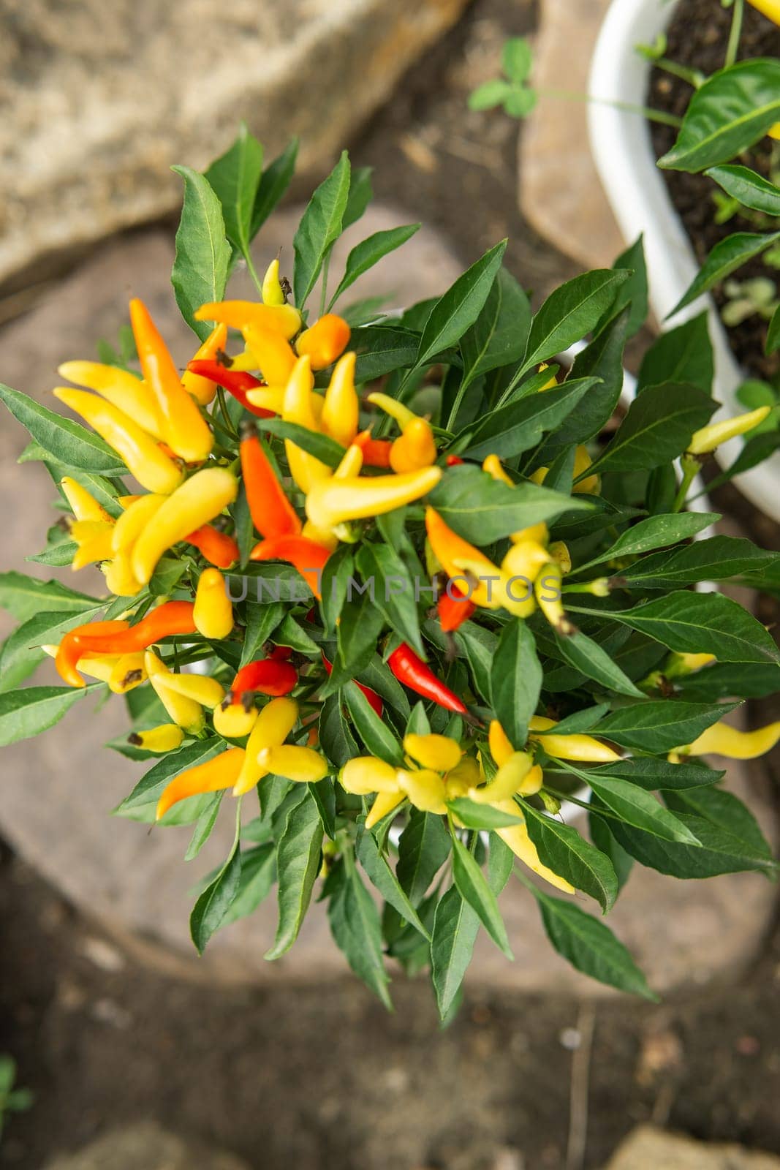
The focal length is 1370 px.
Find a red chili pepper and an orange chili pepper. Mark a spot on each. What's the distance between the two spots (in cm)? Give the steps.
Red chili pepper: pixel (122, 637), depth ≈ 35.1 cm
Orange chili pepper: pixel (265, 491), depth ≈ 32.7 cm
Offset in the image plane ≈ 5.3 cm
Depth offset = 35.1 - 32.7 = 2.4 cm
Total distance = √(offset in the image plane² + depth offset²) = √(5.3² + 2.4²) = 5.8 cm
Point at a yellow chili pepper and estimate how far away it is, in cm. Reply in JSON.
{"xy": [169, 391], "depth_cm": 33.0}
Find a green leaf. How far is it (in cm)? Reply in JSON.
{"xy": [199, 251], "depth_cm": 38.5}
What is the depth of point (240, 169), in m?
0.408
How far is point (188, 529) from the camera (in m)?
0.333
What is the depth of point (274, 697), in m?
0.362
